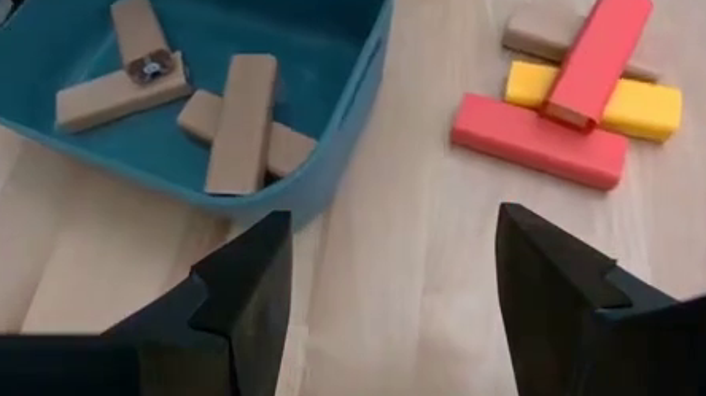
Find the red block at (498, 129) in the image. Is the yellow block at (643, 112) to the right or left of it? Answer: right
To get the yellow block at (643, 112) to the blue tray at (244, 0), which way does it have to go in the frame: down or up? Answer: up
Regarding the picture, is the red block at (498, 129) down or up from the blue tray at (244, 0)? Answer: down
Would you say the red block at (498, 129) is narrower than 10 millimetres? True or false? Answer: false
Determine whether the blue tray at (244, 0) must move left or right to become horizontally centred in the image. Answer: right
